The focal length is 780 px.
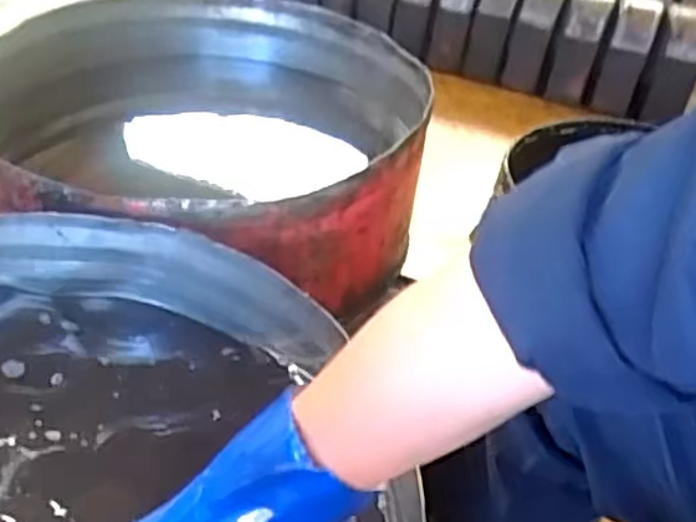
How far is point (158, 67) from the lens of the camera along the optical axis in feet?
3.783

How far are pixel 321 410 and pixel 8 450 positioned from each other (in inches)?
11.25

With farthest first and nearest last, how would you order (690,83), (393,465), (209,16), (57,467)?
(690,83)
(209,16)
(57,467)
(393,465)

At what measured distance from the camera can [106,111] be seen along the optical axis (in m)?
1.150

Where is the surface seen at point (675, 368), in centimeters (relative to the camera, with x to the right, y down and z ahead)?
(12.4, 4.1, 32.7)

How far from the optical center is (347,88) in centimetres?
107.6

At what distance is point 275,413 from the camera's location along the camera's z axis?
454mm

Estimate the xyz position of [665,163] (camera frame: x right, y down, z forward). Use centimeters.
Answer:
(11.6, -3.7, 31.0)

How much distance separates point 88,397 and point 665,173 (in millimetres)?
478

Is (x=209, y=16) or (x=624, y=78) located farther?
(x=624, y=78)

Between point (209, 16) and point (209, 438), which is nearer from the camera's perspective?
point (209, 438)

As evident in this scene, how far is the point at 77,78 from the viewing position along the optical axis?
1103 millimetres

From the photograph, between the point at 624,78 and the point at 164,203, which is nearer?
the point at 164,203

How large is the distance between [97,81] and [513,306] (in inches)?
36.74

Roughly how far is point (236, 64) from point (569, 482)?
81.3cm

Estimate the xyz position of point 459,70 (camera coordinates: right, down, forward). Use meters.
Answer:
(0.234, -0.419, 1.743)

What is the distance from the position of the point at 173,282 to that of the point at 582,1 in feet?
4.134

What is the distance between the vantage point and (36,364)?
25.10 inches

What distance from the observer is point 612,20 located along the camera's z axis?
65.07 inches

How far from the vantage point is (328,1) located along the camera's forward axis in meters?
1.811

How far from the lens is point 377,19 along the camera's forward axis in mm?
1850

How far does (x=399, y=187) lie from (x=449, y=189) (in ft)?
2.815

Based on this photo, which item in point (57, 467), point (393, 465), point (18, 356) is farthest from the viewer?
point (18, 356)
